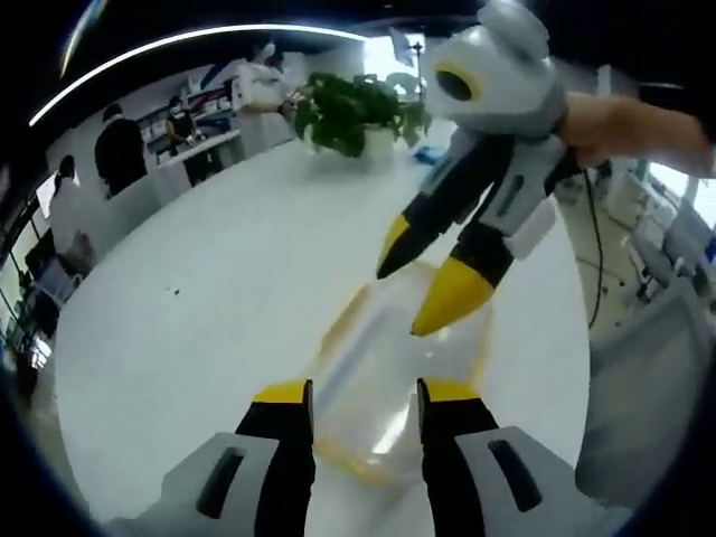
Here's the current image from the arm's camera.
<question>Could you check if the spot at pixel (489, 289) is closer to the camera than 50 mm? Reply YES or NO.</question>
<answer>NO</answer>
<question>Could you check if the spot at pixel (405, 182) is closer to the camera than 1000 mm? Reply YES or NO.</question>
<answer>YES</answer>
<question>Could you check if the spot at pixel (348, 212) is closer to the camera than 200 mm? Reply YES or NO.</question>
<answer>NO</answer>
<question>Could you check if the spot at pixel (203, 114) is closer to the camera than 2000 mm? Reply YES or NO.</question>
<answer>NO</answer>
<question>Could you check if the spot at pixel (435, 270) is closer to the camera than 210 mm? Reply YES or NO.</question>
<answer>NO</answer>
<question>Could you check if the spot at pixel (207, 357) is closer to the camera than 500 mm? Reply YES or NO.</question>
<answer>YES</answer>
